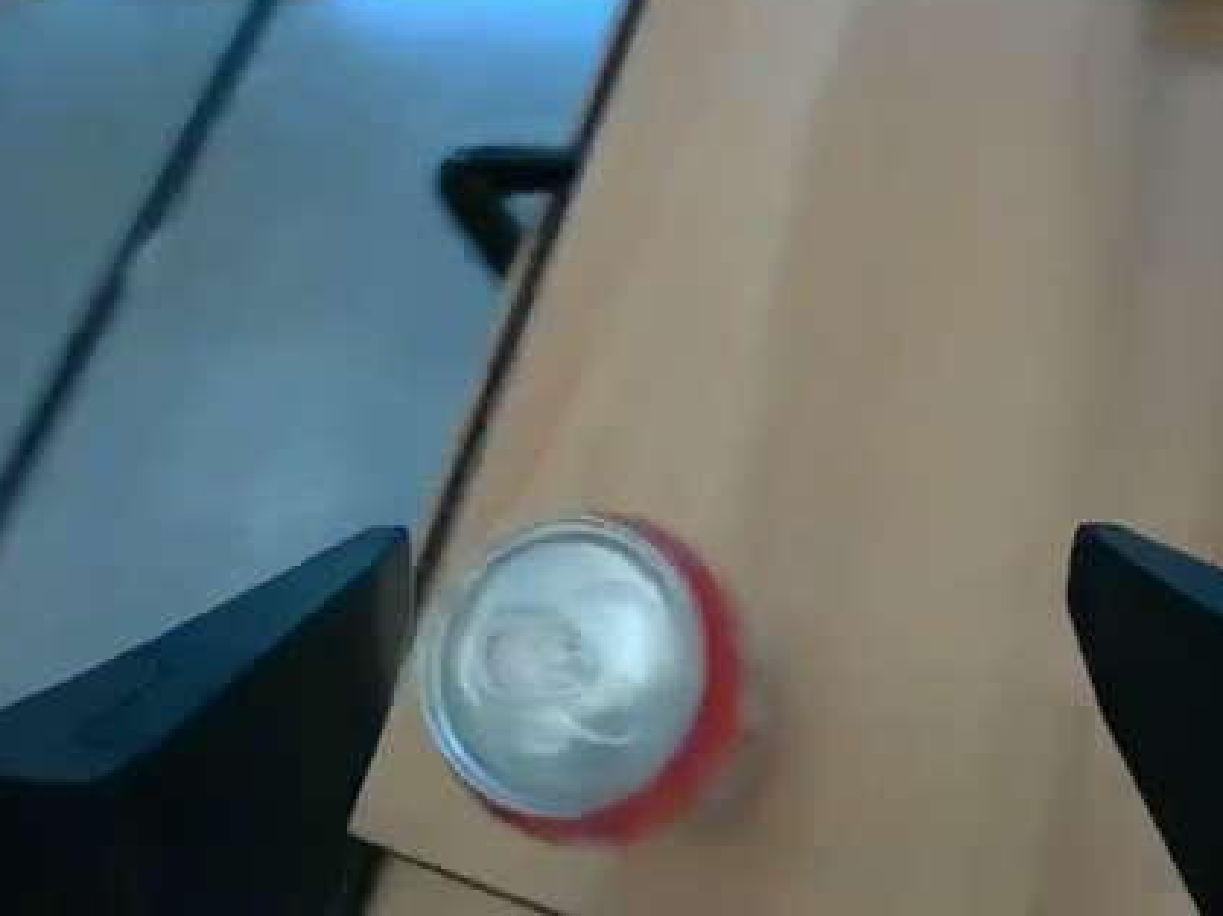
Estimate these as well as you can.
The can measures 6.4 centimetres across.
Looking through the camera, the can is about 17.7 centimetres away.
